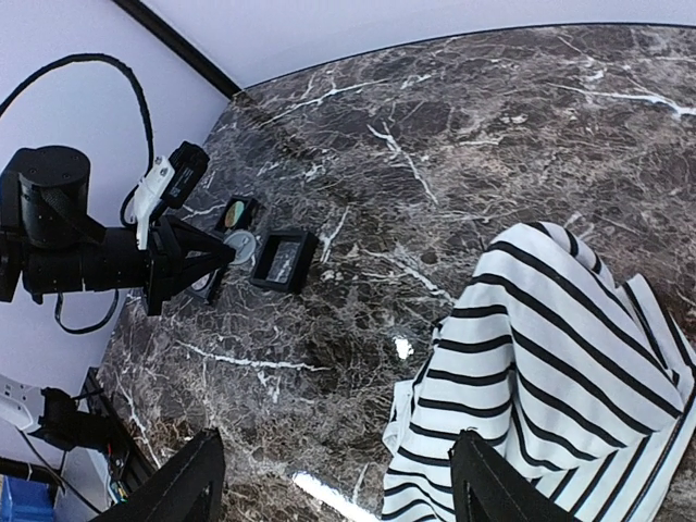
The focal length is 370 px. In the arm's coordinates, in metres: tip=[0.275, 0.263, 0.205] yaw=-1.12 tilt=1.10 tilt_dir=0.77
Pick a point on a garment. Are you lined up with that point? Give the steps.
Garment: at (567, 367)
Spot straight below the gripper: (481, 452)
Gap right in the image ≈ 0.068 m
Gap up in the image ≈ 0.034 m
Image right, in the arm's axes = (cos(yaw), sin(yaw)) = (cos(-1.12), sin(-1.12)) = (0.436, -0.900)
Image up, in the arm's axes = (-sin(yaw), cos(yaw)) = (0.900, 0.436)
Move = gap right × image right + gap up × image up = 0.068 × (0.436, -0.900) + 0.034 × (0.900, 0.436) = (0.060, -0.046) m
New position = tip + move = (0.275, 0.263) + (0.060, -0.046) = (0.335, 0.217) m
Distance to move = √(0.060² + (-0.046)²) = 0.076 m
Lined up (within 0.02 m)? 0.076 ≥ 0.02, so no
